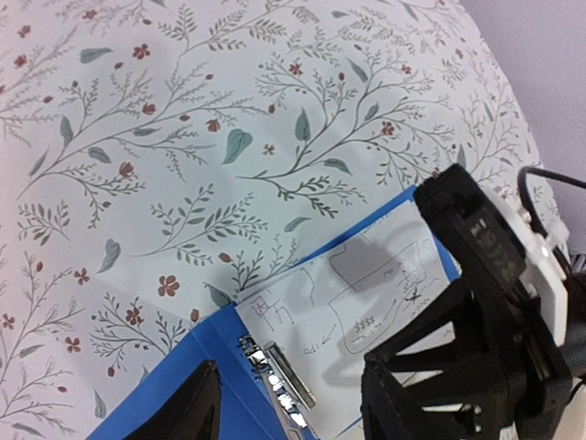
The distance from the camera to the file near [366, 284] is 10.1in.
In this image, the depth of the surface at [141, 276] is roughly 8.2in.
Of the surface at [487, 234] and the clip near [275, 379], the more distant from the viewpoint is the clip near [275, 379].
Going straight from the file near [366, 284] to the surface at [115, 347] covers 8.2in.
Between the clip near [275, 379] and the surface at [32, 293], the distance is 7.9in.
Along the camera's viewing axis, the surface at [539, 46] is 13.5in out.
Of the two, the surface at [515, 182] and the surface at [32, 293], the farther is the surface at [515, 182].
